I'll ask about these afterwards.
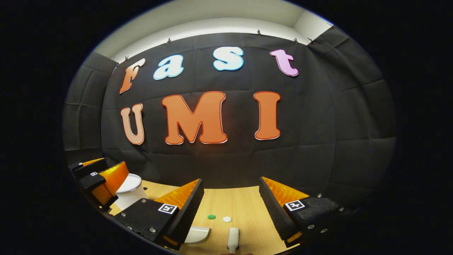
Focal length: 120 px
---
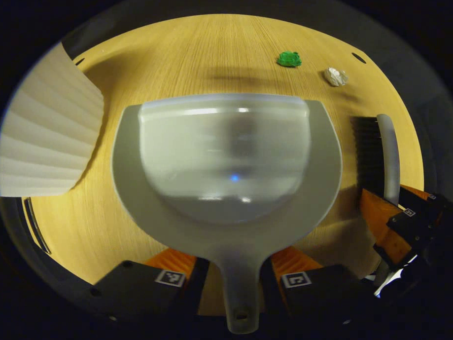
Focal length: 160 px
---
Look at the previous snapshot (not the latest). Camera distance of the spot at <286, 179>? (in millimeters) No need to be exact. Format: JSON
{"value_mm": 563}
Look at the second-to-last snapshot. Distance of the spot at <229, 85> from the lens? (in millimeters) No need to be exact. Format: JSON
{"value_mm": 492}
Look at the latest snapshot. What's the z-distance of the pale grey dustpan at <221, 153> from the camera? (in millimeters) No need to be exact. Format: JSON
{"value_mm": 150}
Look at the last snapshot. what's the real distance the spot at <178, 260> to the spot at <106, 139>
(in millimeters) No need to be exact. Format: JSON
{"value_mm": 198}
